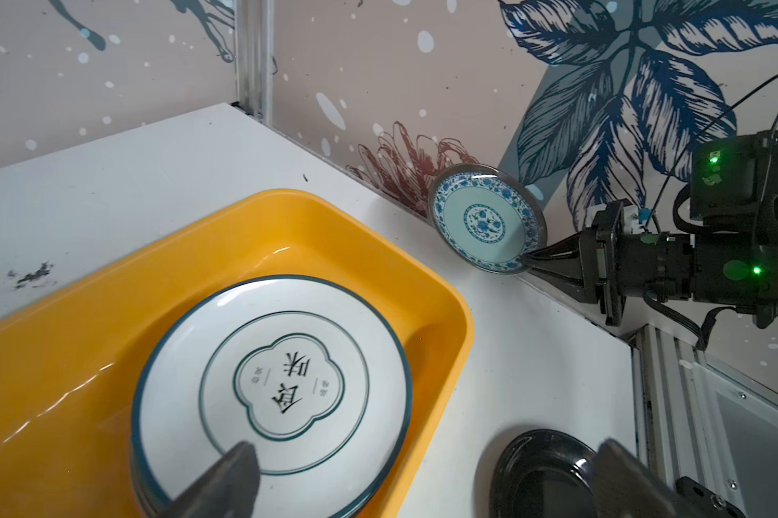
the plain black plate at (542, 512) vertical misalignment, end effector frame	down: 8.9 in
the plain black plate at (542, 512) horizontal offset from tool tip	right: 3.9 in
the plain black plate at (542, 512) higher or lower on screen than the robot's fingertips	lower
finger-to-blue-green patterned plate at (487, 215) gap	14.1 in
